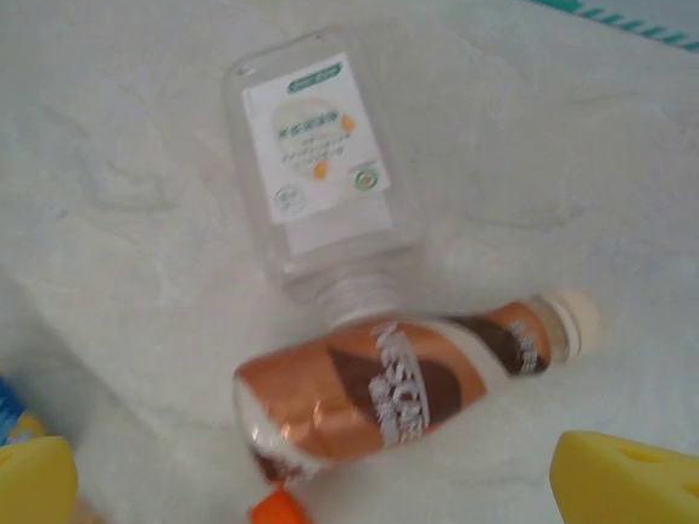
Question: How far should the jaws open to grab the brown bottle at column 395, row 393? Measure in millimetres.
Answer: 47 millimetres

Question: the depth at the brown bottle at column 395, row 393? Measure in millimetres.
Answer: 192 millimetres

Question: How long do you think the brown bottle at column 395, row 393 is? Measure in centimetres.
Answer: 16.3 centimetres

